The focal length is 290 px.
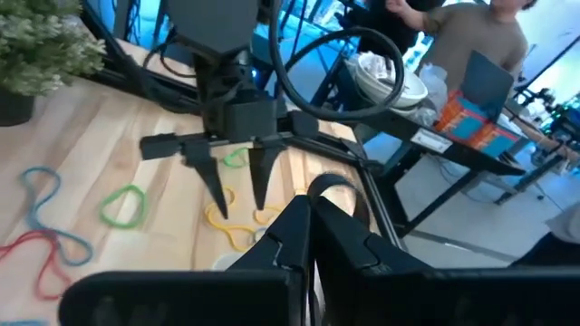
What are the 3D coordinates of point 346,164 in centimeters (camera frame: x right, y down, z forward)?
(14.3, 0.4, 70.9)

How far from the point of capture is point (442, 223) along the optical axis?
231.2cm

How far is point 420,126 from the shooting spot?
121.2 cm

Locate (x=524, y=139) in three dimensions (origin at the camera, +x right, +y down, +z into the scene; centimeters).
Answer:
(105.6, -10.2, 129.8)

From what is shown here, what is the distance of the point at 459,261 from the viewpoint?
2.080 meters

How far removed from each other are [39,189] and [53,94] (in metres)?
0.194

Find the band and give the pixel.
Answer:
(333, 186)

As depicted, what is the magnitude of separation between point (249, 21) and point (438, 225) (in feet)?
7.982

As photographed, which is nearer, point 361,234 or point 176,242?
point 361,234

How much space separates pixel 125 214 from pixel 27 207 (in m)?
0.098

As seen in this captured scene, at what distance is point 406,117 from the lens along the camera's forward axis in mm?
1184

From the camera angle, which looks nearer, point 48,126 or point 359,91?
point 48,126

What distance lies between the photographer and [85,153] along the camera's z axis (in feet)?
1.342

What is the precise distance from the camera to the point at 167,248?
14.41 inches

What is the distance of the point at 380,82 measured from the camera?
112.4 cm

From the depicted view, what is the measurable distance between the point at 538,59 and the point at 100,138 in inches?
182.28

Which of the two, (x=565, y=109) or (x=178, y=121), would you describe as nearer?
(x=178, y=121)

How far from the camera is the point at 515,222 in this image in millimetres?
2944
